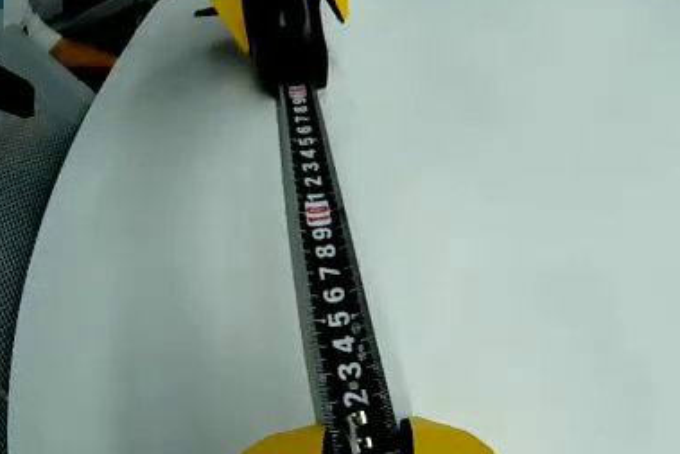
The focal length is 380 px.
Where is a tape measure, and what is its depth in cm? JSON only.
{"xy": [347, 370], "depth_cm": 12.7}
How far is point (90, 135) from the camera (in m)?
0.24
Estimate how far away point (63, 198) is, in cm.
20.0
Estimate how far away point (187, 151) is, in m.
0.21
